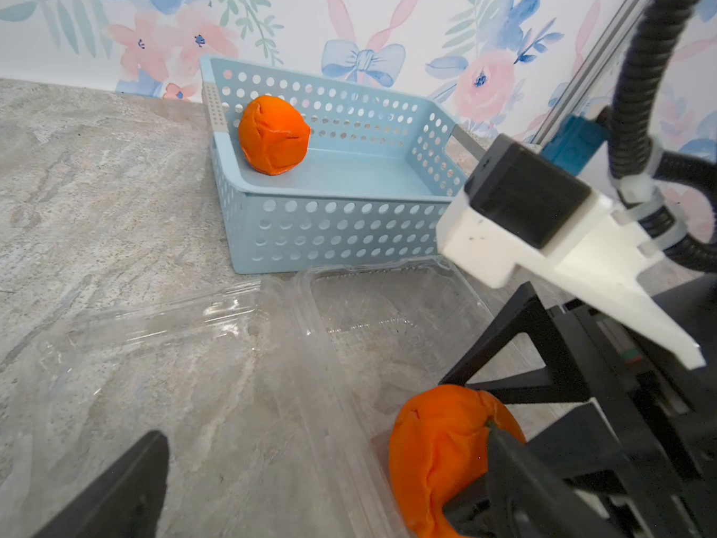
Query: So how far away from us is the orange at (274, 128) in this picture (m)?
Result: About 0.347 meters from the camera.
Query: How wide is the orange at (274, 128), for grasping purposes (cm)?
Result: Maybe 6.8 centimeters.
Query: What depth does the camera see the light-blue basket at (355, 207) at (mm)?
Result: Close to 262 millimeters.
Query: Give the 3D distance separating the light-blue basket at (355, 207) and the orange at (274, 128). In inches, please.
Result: Around 5.4 inches.
